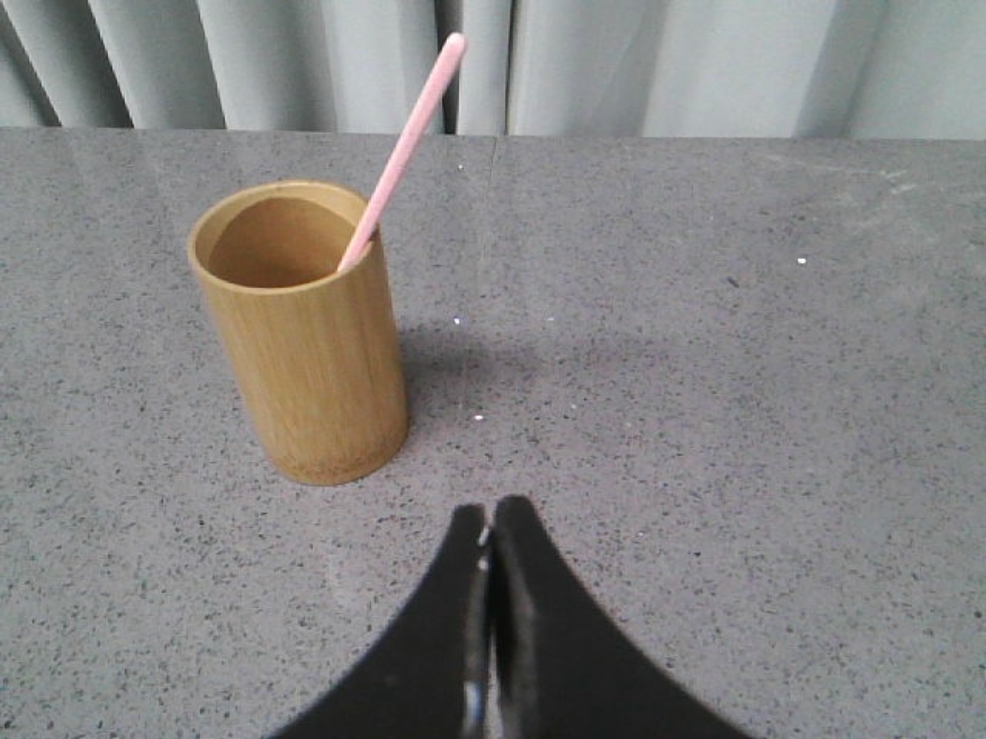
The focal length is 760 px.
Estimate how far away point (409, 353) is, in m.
0.452
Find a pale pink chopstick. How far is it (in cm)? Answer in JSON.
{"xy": [447, 62], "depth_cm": 25.5}
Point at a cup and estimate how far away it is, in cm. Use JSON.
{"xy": [305, 331], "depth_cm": 30.5}
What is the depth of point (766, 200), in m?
0.560
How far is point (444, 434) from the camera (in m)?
0.406
